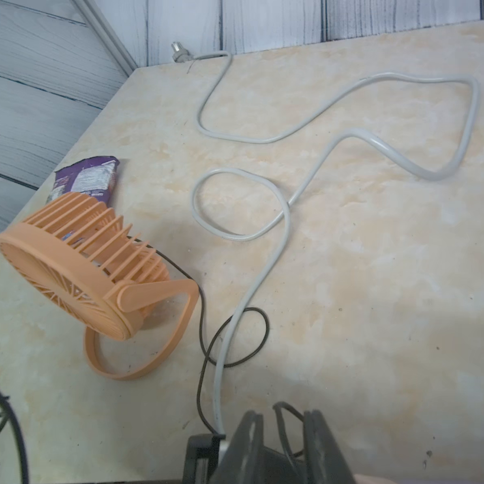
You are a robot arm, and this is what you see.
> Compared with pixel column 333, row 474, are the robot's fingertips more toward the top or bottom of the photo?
top
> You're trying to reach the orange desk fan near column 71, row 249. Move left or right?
left
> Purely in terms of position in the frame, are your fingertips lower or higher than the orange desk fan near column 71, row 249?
lower
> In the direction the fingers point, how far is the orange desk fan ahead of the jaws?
11.1 cm
